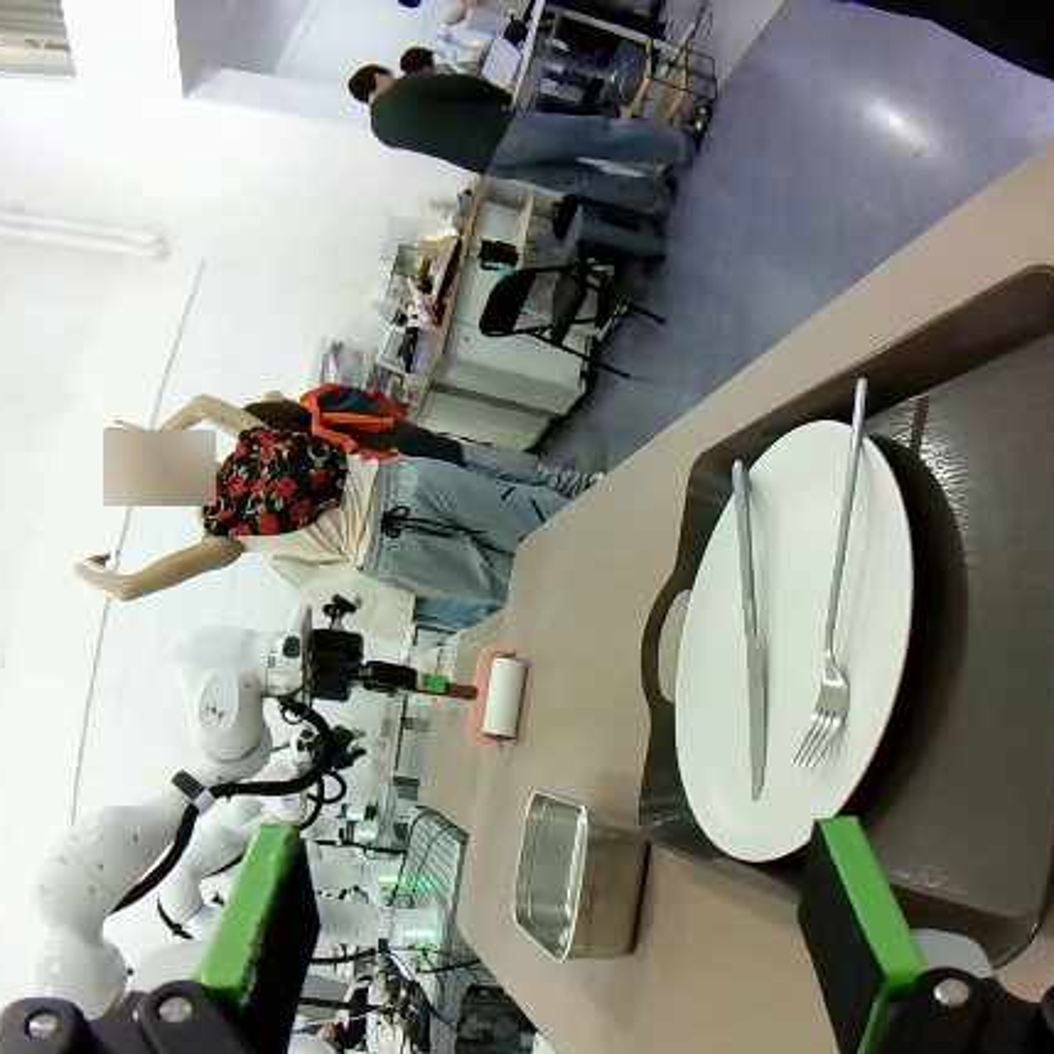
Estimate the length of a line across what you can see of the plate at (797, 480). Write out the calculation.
Actual size ≈ 25.4 cm
Edges: (751, 861), (838, 422)
Size in pixels = √((838 − 751)² + (861 − 422)²) = 448 px
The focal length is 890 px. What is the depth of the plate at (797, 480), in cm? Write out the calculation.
Distance from the camera = focal length × actual size ÷ size in pixels = 890 × 25.4 ÷ 448 = 50.5 cm
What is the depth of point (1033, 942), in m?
0.302
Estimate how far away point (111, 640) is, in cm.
381.7
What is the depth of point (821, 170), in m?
2.213
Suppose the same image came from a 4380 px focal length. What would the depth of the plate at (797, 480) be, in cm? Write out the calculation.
Distance from the camera = focal length × actual size ÷ size in pixels = 4380 × 25.4 ÷ 448 = 248.3 cm
